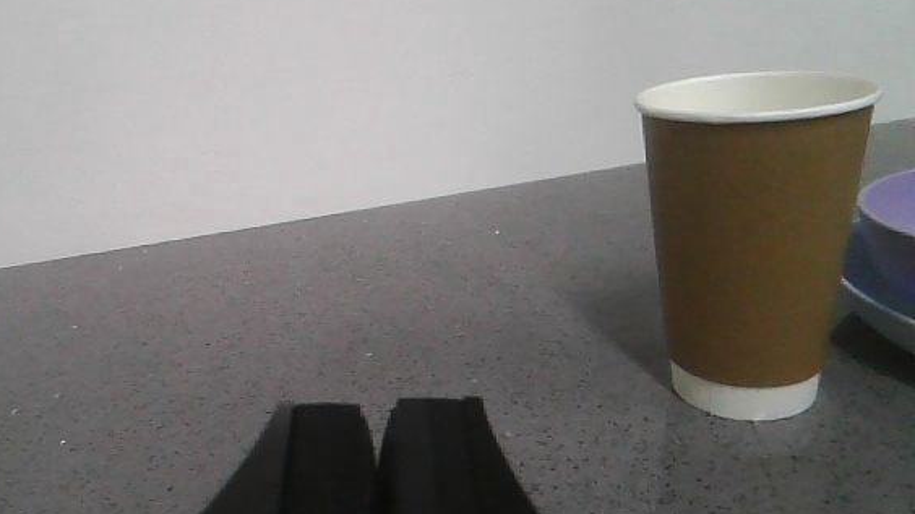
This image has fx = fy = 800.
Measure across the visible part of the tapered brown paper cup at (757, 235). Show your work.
True span ~ 14.9 cm
Endpoints: (757, 72), (757, 420)
Span in the image = 420 - 72 = 348 px
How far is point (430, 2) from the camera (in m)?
0.653
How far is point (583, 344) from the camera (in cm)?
40.8
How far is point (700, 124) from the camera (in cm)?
29.2
